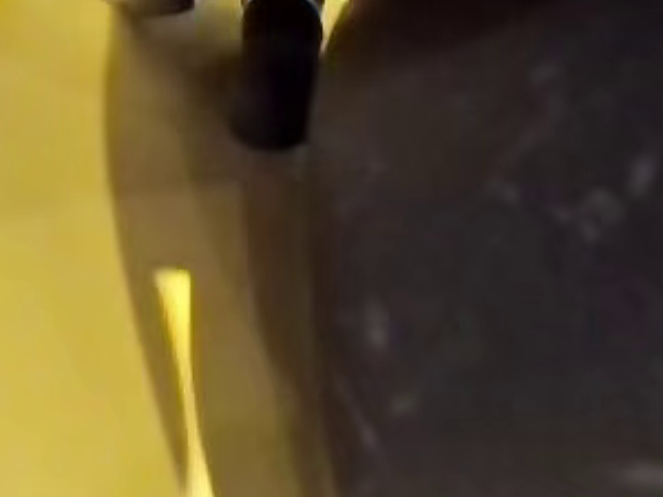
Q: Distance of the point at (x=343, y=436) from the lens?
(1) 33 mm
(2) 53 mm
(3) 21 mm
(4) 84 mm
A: 4
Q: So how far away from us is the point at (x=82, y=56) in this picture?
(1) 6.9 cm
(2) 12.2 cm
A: 2
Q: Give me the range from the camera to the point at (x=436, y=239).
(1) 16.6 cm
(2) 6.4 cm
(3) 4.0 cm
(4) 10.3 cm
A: 4
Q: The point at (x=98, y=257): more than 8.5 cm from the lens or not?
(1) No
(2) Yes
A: 2
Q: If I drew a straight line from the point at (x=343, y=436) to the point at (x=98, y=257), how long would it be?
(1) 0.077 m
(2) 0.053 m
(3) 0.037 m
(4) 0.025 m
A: 1
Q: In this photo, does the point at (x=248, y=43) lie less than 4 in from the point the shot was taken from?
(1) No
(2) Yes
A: 1
